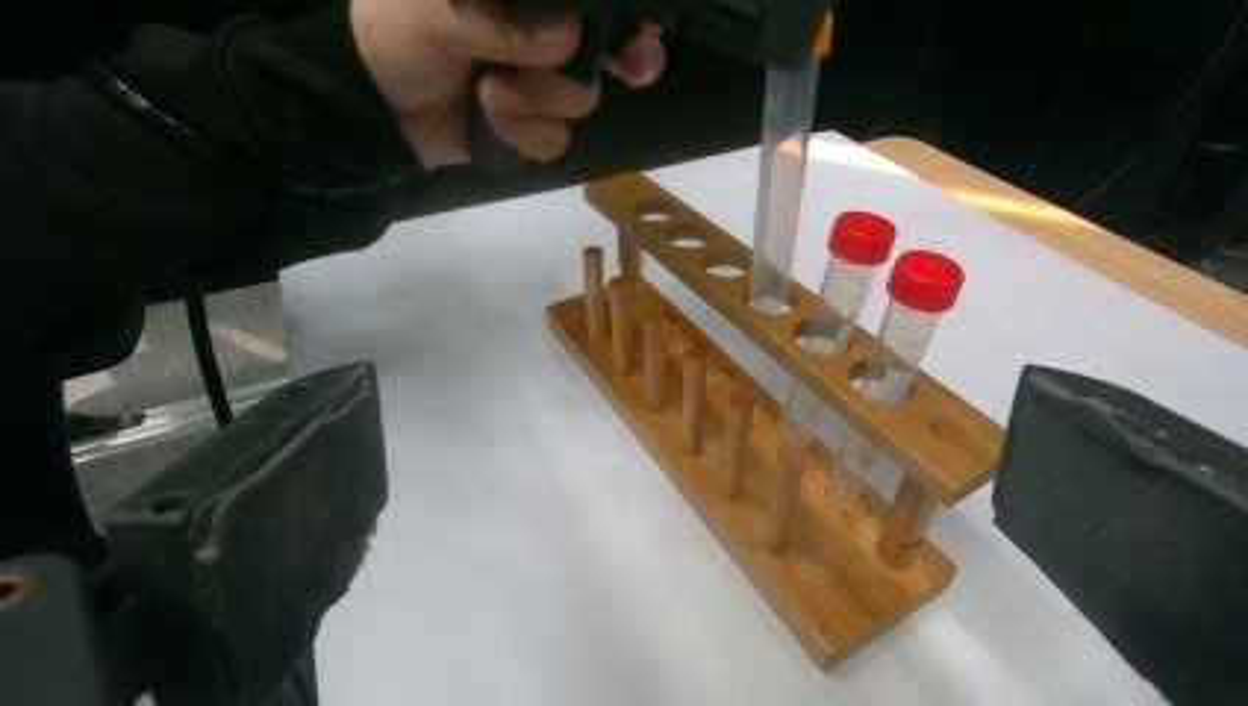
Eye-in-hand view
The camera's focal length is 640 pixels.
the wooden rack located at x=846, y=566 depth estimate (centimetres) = 25
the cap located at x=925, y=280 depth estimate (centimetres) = 19
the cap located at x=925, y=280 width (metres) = 0.02
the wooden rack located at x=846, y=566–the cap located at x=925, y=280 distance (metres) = 0.12
